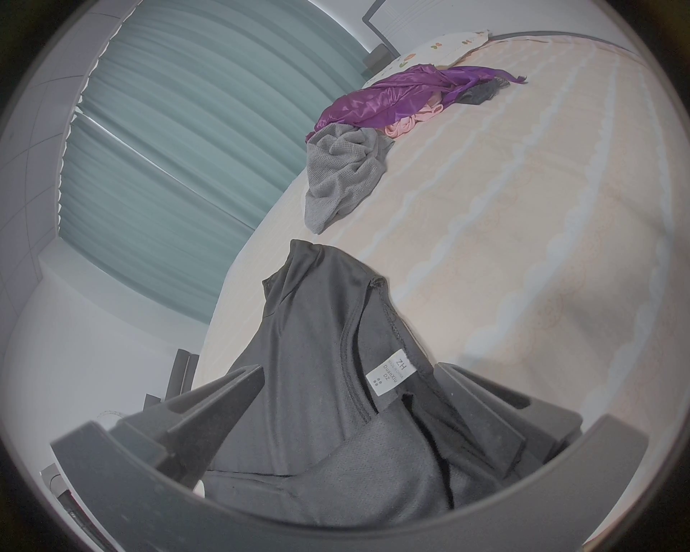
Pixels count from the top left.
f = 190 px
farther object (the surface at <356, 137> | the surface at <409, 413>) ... The surface at <356, 137>.
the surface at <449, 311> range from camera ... 12.4 cm.
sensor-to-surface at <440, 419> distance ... 8.5 cm.
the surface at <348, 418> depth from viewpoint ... 12.8 cm.
